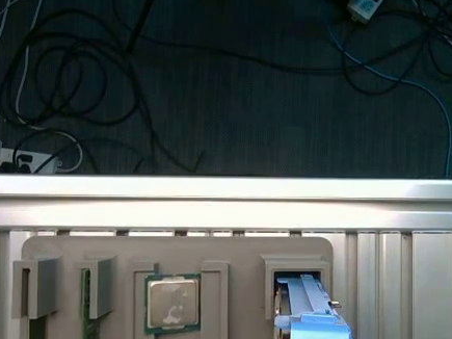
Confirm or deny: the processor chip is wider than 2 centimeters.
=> yes
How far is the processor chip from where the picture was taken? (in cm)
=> 26.7
